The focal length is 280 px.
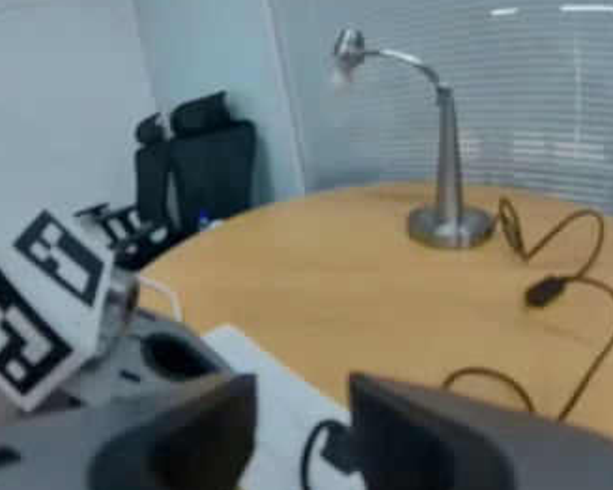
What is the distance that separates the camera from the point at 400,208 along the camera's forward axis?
0.615 meters

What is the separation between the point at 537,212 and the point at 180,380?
0.673m

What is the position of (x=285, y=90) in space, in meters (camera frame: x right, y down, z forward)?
(-0.078, -0.574, 0.962)

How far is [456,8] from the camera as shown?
1.758 feet

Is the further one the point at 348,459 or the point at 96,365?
the point at 348,459

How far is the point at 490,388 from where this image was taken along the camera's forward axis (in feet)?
0.669

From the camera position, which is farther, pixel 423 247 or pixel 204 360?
pixel 423 247

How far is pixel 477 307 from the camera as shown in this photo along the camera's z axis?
297mm

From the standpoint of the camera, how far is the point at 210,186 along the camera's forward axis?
123.7cm

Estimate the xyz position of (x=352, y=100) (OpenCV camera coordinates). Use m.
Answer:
(0.150, -0.469, 0.845)

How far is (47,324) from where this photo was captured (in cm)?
9.6

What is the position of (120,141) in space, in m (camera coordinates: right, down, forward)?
(-1.214, -0.677, 1.565)

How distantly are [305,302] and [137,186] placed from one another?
5.732 ft

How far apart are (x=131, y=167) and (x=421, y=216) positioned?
1.878 meters

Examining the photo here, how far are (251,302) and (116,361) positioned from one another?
24.2 centimetres

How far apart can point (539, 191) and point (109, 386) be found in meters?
0.898

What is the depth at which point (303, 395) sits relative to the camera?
21.9 centimetres

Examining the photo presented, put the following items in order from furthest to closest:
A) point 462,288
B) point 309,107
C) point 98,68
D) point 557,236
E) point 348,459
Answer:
point 98,68, point 309,107, point 557,236, point 462,288, point 348,459

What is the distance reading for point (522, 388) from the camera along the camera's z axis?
184mm

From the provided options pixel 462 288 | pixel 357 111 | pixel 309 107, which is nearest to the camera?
pixel 462 288

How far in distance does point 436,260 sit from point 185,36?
151.7 centimetres

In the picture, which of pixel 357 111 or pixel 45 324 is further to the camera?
pixel 357 111

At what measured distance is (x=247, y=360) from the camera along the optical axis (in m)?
0.261
